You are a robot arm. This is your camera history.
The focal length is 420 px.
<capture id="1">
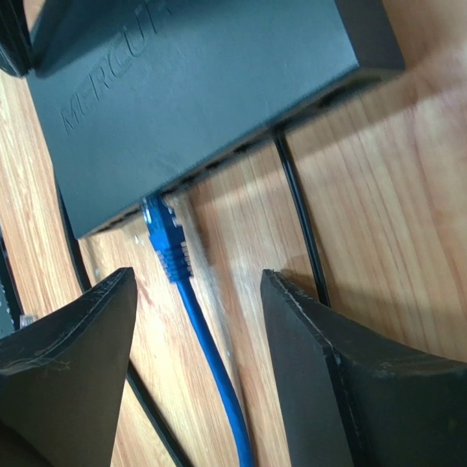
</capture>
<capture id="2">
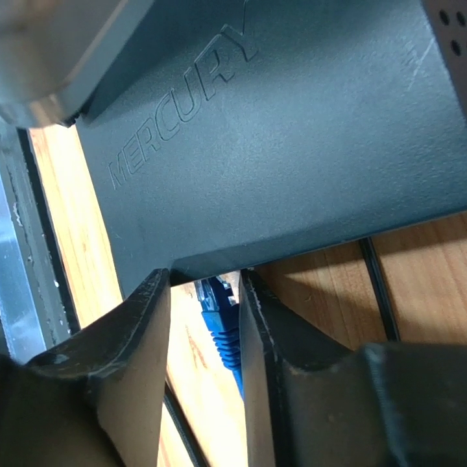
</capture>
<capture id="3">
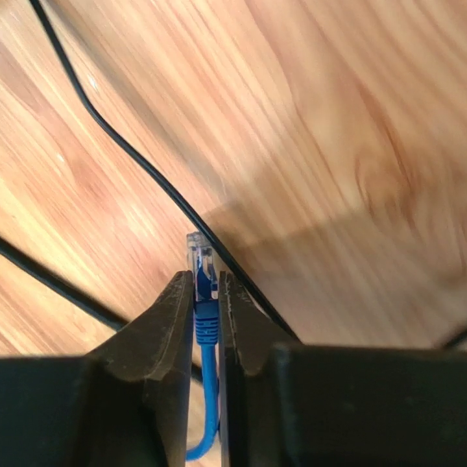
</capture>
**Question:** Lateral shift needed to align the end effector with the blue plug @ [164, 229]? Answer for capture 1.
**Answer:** left: 0.6 inches

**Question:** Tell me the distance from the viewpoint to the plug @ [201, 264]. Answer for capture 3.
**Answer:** 5.6 inches

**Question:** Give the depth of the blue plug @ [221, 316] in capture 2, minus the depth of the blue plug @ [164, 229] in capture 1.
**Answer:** -0.9 inches

